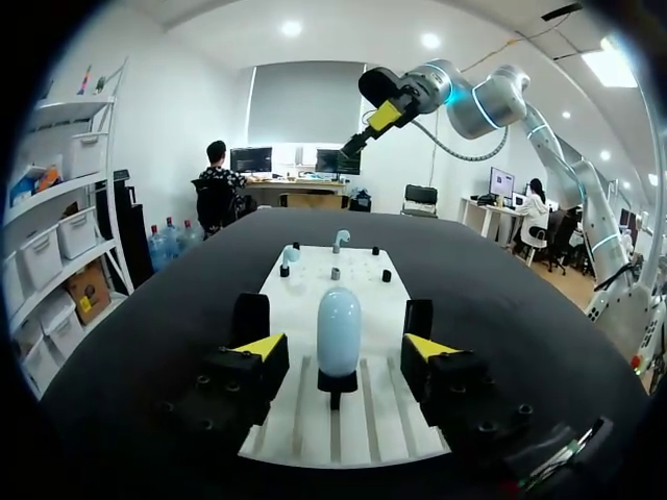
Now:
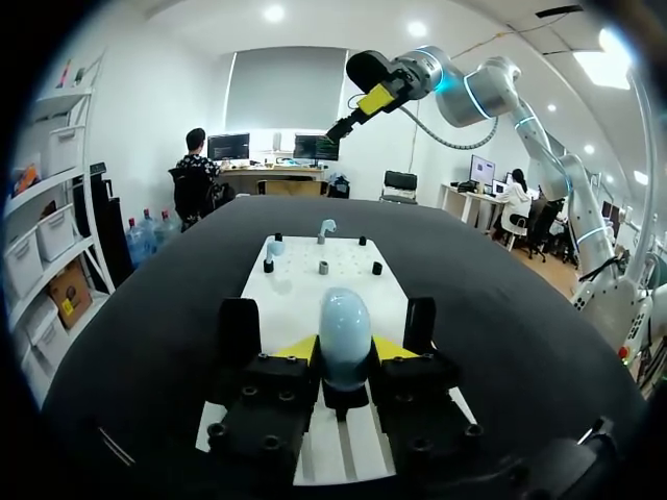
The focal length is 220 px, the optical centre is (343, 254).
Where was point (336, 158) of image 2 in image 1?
[357, 172]
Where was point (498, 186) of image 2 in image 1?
[518, 199]
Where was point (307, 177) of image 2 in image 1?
[329, 191]
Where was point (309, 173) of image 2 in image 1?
[330, 187]
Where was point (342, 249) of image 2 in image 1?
[355, 258]
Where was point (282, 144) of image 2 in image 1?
[304, 158]
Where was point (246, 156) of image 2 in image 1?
[269, 169]
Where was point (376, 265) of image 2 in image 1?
[386, 272]
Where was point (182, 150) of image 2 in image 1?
[204, 162]
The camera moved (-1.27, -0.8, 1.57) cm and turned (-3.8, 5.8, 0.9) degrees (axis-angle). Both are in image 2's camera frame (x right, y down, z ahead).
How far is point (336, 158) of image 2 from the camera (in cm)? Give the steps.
In image 1: (357, 172)
Lens distortion: small
Corrected for the turn = (357, 172) rotated by (3.8, -5.8, -0.9) degrees = (333, 155)
Disparity in x = 333 - 336 = -3 px, too small to triangulate
Estimated depth ~ 241.0 cm
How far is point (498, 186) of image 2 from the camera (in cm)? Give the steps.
In image 1: (518, 199)
Lens distortion: too large to triangulate
Estimated depth ~ 238.9 cm
